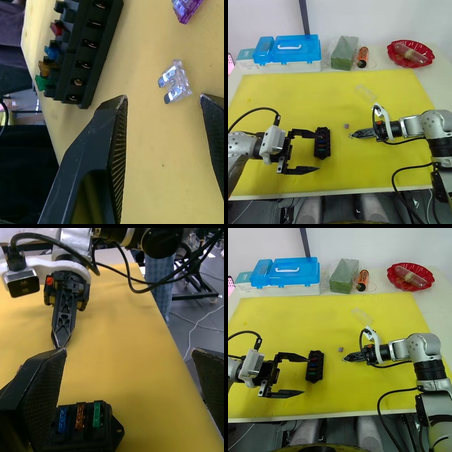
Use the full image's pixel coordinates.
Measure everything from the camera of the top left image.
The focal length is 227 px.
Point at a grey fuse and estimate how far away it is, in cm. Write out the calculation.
Pixel: (174, 82)
Endpoints: (168, 69), (179, 99)
Apparent size = sqrt((179 - 168)^2 + (99 - 69)^2) = 32 px
Physical size ≈ 1.6 cm
Distance from the camera = focal length * physical size / apparent size = 227 * 1.6 / 32 = 11.4 cm
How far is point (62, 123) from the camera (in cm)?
25.1
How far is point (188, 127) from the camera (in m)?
0.107
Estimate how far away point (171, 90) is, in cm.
11.6
